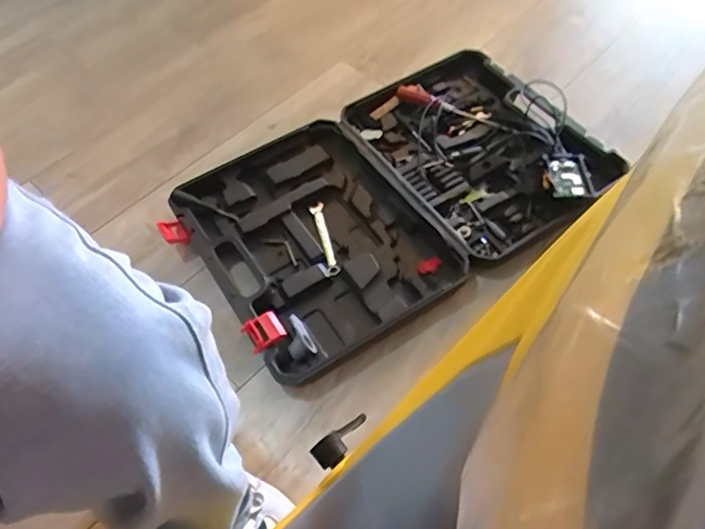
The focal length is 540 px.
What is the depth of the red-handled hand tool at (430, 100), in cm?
96.1
